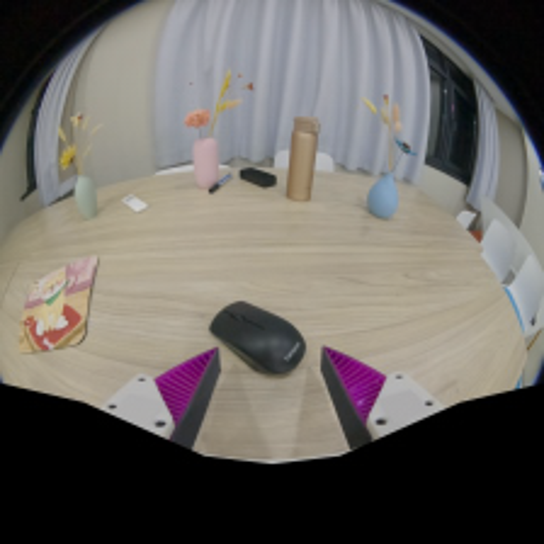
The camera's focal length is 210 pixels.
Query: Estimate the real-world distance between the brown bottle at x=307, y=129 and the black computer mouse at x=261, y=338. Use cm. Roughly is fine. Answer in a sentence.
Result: It comes to 44 centimetres.
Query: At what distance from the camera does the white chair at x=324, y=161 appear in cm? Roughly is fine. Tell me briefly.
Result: Around 109 centimetres.
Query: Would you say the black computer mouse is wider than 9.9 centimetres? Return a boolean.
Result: false
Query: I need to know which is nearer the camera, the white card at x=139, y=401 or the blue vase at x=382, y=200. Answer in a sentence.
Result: The white card is closer.
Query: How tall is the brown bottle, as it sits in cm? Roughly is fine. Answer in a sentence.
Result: It stands 21 centimetres high.
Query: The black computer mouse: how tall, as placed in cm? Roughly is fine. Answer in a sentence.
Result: It stands 3 centimetres high.
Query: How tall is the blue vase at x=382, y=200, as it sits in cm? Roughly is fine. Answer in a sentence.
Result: It's 11 centimetres tall.
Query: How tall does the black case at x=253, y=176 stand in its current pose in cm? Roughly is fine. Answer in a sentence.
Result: I'd say 3 centimetres.
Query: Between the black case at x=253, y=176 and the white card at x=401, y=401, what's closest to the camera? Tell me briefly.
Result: The white card, I think.
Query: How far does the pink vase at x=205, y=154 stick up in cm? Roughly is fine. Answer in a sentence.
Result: It stands 14 centimetres high.
